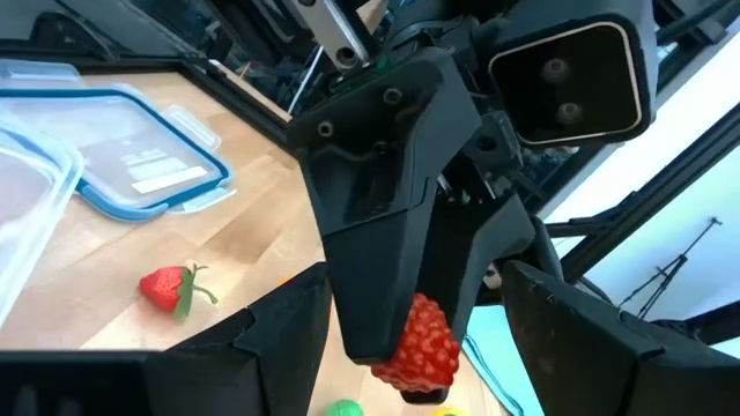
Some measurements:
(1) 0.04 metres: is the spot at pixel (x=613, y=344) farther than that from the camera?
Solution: yes
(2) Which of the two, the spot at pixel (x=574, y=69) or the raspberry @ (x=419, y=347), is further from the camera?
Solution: The spot at pixel (x=574, y=69).
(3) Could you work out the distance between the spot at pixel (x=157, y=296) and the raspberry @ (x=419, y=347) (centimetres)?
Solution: 23.8 centimetres or so.
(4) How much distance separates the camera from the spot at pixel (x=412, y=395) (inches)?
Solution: 3.8 inches.
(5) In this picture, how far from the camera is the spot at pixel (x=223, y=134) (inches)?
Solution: 21.0 inches.
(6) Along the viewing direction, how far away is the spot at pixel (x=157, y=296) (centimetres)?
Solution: The spot at pixel (x=157, y=296) sits about 26.0 centimetres away.
